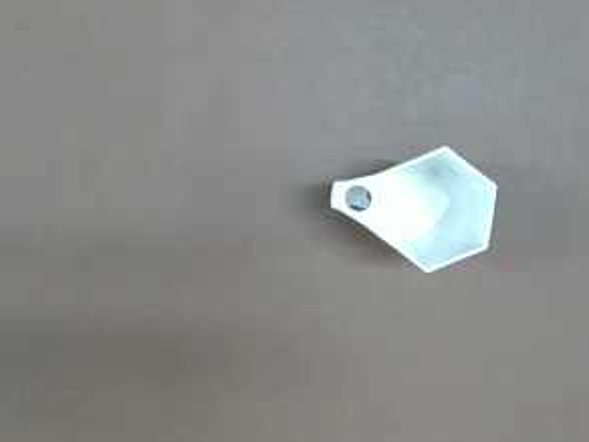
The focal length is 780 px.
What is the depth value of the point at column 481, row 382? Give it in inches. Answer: Around 26 inches
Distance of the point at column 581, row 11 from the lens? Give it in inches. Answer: Around 24 inches
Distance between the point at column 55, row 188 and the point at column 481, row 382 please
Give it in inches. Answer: Around 15 inches
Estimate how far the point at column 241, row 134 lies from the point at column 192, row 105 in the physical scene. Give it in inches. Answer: Around 2 inches
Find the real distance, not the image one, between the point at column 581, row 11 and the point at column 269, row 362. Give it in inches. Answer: Around 15 inches
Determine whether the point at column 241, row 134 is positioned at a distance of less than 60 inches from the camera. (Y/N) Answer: Y
